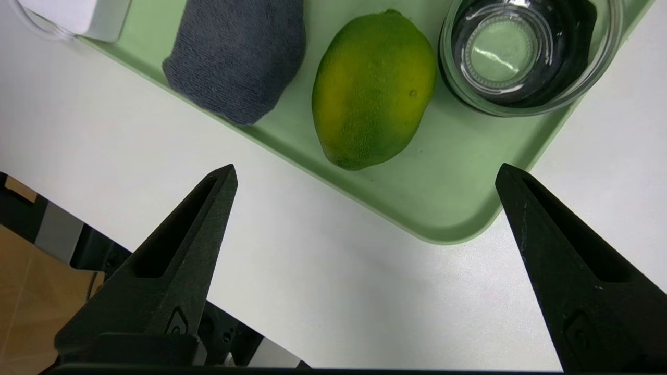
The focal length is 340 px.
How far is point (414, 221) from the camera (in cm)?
23.6
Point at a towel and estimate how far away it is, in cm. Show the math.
Location: (237, 51)
Edge pixels: (162, 63), (301, 63)
Size in the image = 301 - 162 = 139 px
Physical size ≈ 8.1 cm
Distance from the camera = focal length * physical size / size in the image = 340 * 8.1 / 139 = 19.8 cm
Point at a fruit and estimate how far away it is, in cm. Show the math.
Location: (372, 88)
Edge pixels: (318, 66), (424, 113)
Size in the image = sqrt((424 - 318)^2 + (113 - 66)^2) = 116 px
Physical size ≈ 6.0 cm
Distance from the camera = focal length * physical size / size in the image = 340 * 6.0 / 116 = 17.6 cm
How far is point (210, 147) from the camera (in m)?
0.250
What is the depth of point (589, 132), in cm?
21.1
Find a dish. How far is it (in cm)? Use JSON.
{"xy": [526, 51], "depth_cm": 19.8}
